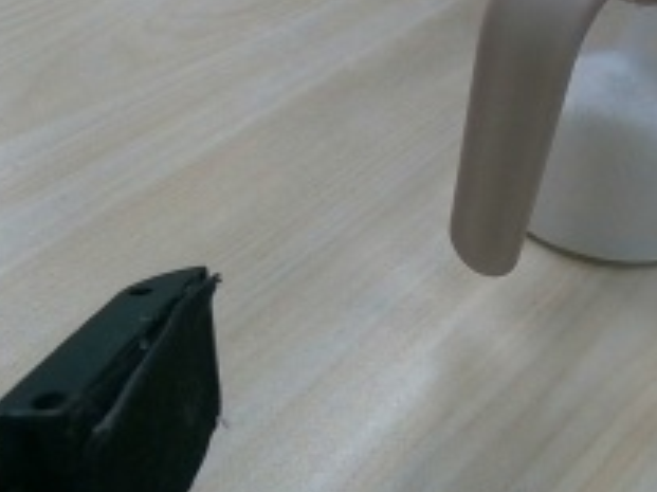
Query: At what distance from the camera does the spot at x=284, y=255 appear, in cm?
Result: 18.2 centimeters.
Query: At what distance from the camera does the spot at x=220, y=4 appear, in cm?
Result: 26.3 centimeters.
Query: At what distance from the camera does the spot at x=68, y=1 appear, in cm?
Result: 26.7 centimeters.
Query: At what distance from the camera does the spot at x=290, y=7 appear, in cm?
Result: 26.1 centimeters.
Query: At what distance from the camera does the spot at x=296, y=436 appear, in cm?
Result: 14.9 centimeters.
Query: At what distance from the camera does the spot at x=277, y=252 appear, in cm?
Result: 18.3 centimeters.
